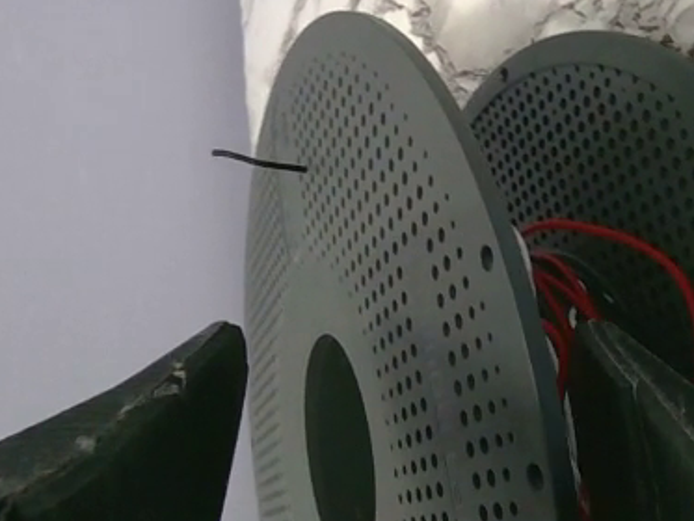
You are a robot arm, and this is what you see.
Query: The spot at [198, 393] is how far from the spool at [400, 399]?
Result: 3.8 cm or so.
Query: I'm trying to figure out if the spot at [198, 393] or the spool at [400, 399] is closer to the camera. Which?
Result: The spot at [198, 393], I think.
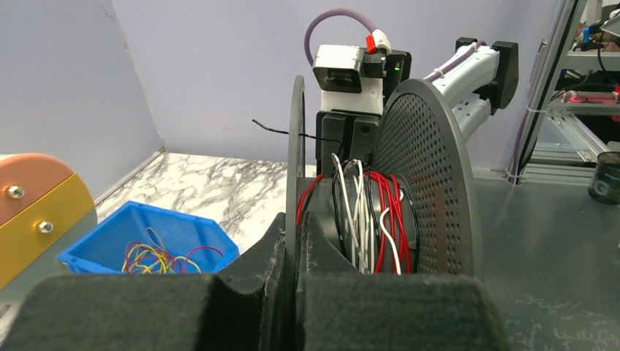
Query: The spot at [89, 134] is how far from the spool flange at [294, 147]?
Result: 89.1 cm or so.
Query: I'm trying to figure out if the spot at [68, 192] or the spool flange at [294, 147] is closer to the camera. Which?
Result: The spool flange at [294, 147], I think.
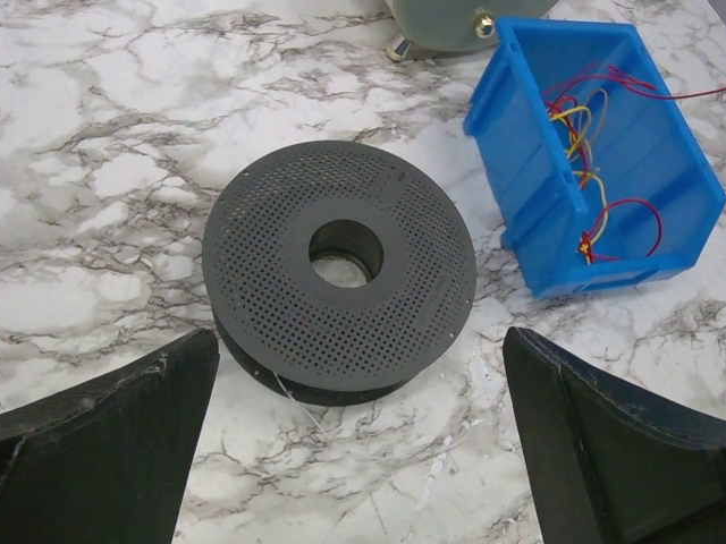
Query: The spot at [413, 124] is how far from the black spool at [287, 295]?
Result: 26.0 cm or so.
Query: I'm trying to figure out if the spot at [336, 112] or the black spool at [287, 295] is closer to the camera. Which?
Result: The black spool at [287, 295], I think.
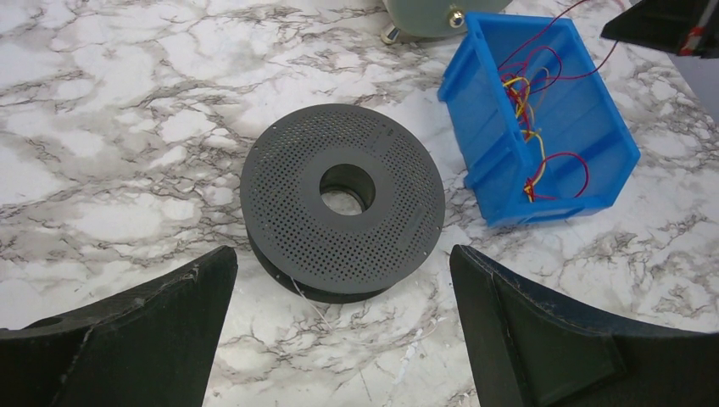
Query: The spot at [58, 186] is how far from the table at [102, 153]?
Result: 5.0 cm or so.
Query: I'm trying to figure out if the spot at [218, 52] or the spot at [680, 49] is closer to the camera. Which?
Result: The spot at [680, 49], I think.
